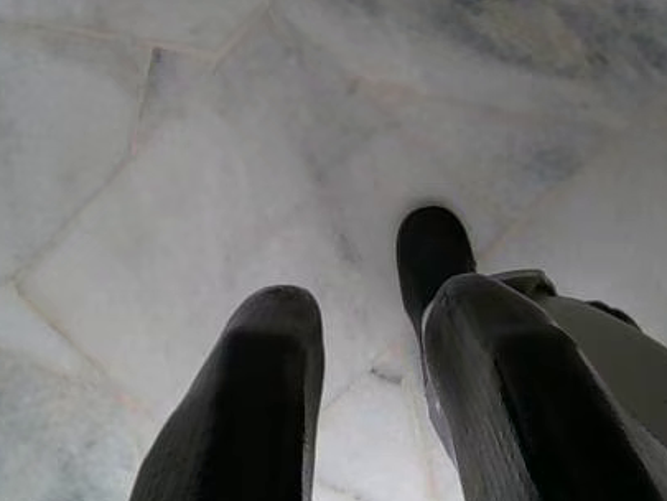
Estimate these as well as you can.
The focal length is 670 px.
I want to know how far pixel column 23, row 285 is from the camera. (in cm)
~69.4 cm
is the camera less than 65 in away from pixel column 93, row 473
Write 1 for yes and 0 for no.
1
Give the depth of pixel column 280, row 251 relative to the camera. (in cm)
~66.6 cm
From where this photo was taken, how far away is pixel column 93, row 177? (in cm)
~68.3 cm
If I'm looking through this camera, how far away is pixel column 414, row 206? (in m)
~0.652 m
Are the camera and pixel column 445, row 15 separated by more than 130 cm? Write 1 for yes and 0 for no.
0
